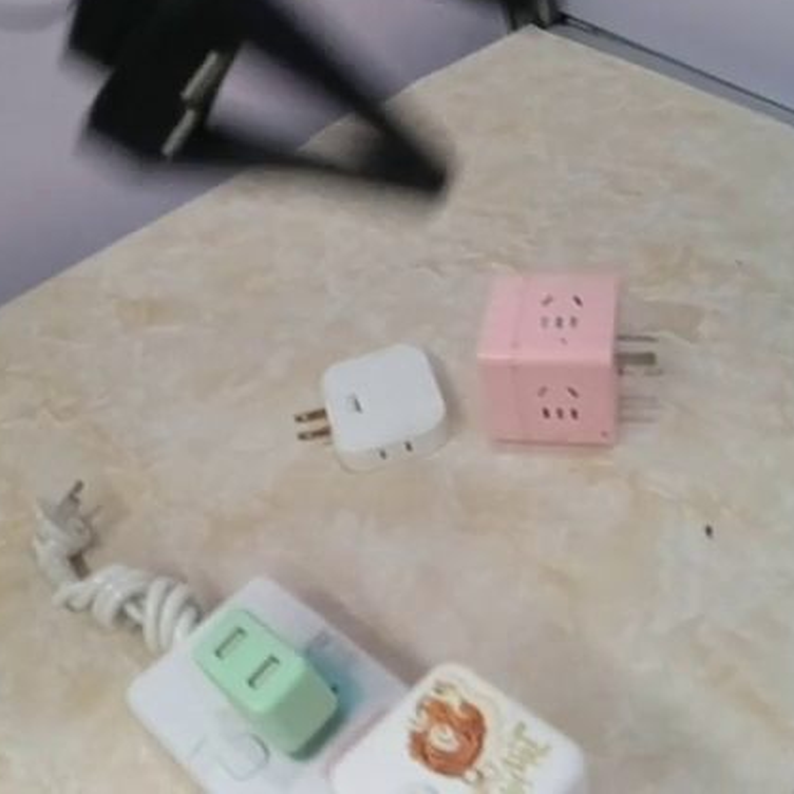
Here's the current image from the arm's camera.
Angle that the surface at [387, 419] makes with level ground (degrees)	1°
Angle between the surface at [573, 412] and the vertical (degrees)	0°
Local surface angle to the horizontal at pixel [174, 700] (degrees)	3°
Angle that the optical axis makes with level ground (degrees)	44°
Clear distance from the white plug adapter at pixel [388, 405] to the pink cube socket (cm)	2.0 centimetres
